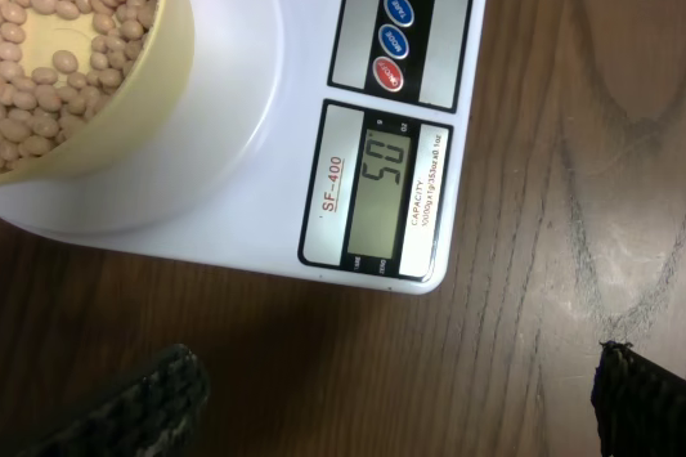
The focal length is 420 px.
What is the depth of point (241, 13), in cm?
15.6
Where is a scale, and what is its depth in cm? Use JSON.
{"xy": [290, 180], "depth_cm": 16.6}
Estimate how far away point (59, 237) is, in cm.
14.6
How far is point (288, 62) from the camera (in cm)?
16.8
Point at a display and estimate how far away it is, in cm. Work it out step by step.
Pixel: (384, 162)
Endpoints: (369, 255), (388, 134)
Size in pixels = √((388 − 369)² + (255 − 134)²) = 122 px
True size ≈ 5.1 cm
Distance = focal length × true size ÷ size in pixels = 420 × 5.1 ÷ 122 = 17.6 cm
